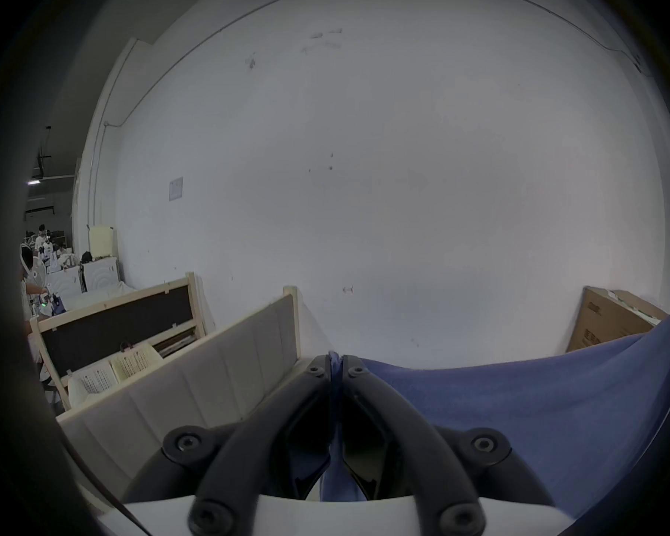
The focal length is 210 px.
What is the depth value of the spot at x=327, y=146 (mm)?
around 850 millimeters
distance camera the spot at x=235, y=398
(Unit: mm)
around 594 millimeters
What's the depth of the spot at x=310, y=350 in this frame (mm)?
around 1077 millimeters
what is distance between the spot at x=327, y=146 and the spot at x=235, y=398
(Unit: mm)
around 1085 millimeters
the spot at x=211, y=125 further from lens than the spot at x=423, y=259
yes
